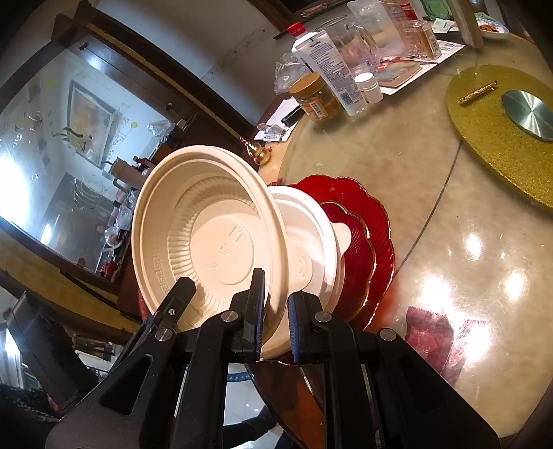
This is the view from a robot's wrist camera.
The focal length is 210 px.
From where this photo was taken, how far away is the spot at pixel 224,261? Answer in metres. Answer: 0.163 metres
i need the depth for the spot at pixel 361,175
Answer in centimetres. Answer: 28.3 centimetres
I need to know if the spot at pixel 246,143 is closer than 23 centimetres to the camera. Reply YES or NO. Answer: NO
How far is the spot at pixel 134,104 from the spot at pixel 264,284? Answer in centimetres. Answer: 152.2 centimetres
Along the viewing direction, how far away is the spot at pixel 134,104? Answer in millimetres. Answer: 1008 millimetres
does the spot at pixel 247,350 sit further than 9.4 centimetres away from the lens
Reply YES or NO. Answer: NO
